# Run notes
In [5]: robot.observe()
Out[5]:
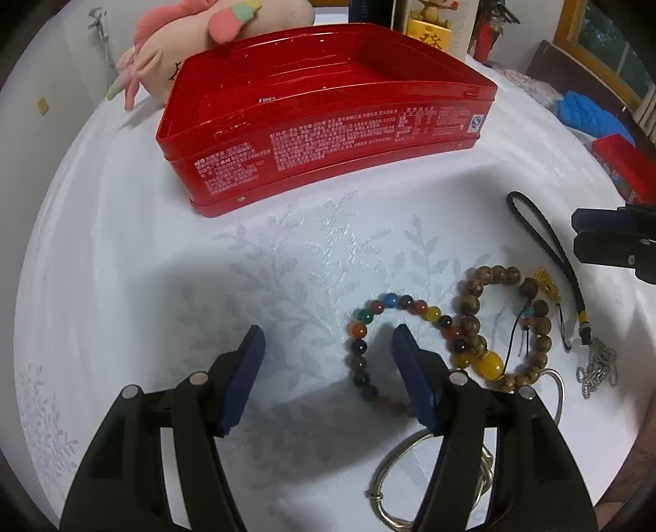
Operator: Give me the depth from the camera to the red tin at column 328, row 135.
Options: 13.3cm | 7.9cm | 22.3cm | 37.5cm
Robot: 13.3cm
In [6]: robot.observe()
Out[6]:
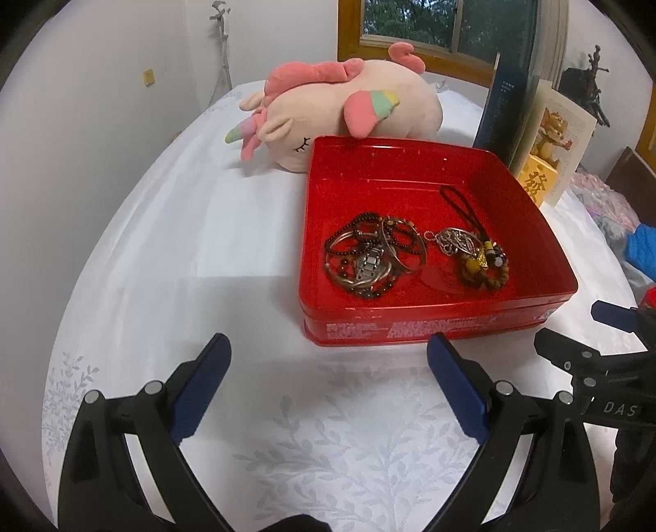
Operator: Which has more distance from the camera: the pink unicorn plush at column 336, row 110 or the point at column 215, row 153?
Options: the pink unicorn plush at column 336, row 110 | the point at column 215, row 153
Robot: the point at column 215, row 153
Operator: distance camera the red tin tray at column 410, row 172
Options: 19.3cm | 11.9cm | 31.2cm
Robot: 31.2cm
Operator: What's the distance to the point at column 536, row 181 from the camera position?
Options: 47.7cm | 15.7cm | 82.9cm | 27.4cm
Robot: 27.4cm
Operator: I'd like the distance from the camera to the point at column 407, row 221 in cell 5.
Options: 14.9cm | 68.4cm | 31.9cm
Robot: 14.9cm
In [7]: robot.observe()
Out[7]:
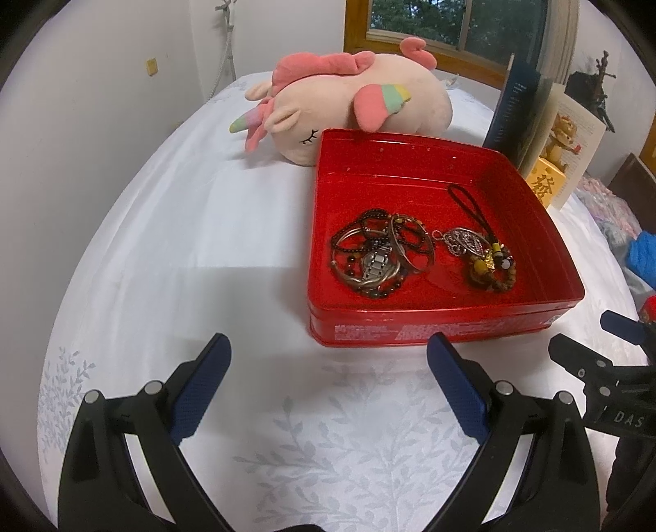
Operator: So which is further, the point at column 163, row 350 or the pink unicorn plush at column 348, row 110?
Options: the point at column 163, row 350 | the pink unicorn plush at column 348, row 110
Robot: the pink unicorn plush at column 348, row 110
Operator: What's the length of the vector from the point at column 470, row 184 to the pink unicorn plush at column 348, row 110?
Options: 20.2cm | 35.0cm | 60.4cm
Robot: 20.2cm
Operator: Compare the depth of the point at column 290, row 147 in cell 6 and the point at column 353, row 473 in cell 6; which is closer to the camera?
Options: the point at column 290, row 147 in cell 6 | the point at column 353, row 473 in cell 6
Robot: the point at column 353, row 473 in cell 6
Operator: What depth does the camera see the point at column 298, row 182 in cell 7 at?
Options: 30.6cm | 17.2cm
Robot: 30.6cm
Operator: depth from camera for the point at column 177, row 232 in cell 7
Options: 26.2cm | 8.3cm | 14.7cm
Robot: 26.2cm
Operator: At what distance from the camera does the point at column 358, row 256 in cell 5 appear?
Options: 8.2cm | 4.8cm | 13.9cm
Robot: 13.9cm
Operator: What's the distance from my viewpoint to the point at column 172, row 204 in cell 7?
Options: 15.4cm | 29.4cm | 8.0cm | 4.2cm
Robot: 29.4cm
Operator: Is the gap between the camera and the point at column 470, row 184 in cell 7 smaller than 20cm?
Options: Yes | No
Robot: No
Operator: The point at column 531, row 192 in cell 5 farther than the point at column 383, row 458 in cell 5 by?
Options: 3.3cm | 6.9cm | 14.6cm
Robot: 6.9cm
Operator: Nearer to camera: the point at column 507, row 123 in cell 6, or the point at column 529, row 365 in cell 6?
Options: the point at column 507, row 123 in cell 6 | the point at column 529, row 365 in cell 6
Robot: the point at column 529, row 365 in cell 6
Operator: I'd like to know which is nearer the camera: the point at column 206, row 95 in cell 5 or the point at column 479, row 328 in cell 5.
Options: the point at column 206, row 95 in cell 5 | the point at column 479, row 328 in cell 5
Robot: the point at column 479, row 328 in cell 5
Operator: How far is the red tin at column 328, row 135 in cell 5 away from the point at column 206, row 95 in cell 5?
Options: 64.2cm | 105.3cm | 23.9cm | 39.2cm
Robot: 23.9cm
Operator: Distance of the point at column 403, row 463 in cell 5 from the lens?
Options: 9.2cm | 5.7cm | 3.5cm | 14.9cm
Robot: 9.2cm
